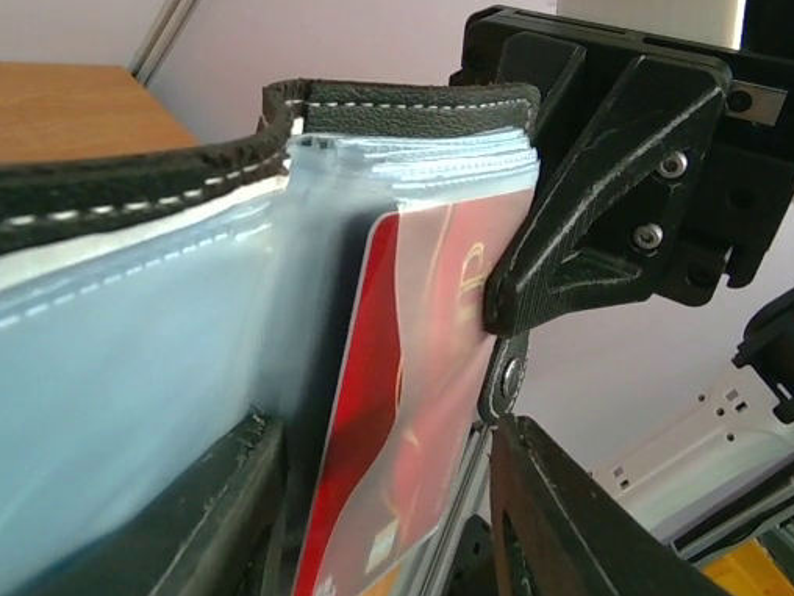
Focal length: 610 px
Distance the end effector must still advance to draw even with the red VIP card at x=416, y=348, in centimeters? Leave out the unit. 0.9
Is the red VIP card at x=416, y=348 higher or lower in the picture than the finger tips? higher
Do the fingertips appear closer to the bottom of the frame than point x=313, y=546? no
